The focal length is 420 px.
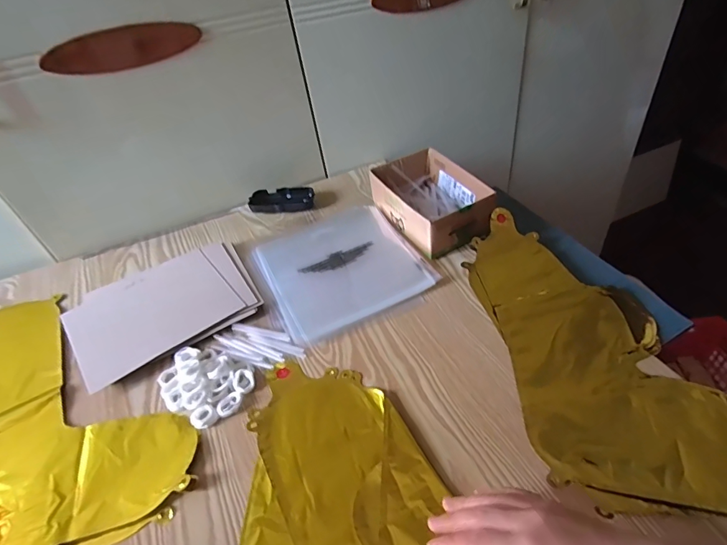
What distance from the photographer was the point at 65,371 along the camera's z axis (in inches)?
22.39

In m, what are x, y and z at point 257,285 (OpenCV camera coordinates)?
(-0.149, 0.019, 0.631)

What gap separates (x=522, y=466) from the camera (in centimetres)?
40.0

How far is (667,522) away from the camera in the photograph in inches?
13.60

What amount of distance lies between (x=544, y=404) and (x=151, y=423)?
17.02 inches

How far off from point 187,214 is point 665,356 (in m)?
1.02

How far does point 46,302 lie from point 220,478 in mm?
413

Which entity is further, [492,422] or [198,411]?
[198,411]

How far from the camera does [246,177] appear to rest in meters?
0.79

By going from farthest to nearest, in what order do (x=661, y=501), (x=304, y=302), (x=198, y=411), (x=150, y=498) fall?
1. (x=304, y=302)
2. (x=198, y=411)
3. (x=150, y=498)
4. (x=661, y=501)

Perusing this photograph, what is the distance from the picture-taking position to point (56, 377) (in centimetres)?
56.4

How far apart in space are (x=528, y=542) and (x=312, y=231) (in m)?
0.53

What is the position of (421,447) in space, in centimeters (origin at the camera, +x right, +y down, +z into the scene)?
(6.1, 17.8, 42.8)

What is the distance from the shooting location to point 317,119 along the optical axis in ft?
2.60

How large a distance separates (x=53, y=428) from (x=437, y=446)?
0.42m

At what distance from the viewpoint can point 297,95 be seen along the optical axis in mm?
750

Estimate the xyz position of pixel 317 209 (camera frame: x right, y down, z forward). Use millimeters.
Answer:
(-78, -112, 776)

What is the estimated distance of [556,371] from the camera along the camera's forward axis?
466 millimetres

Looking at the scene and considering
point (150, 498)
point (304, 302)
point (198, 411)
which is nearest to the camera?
point (150, 498)

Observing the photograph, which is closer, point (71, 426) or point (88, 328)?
point (71, 426)

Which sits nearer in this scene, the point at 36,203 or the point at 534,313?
the point at 534,313

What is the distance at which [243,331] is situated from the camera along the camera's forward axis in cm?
57.6

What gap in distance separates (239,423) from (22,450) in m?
0.23
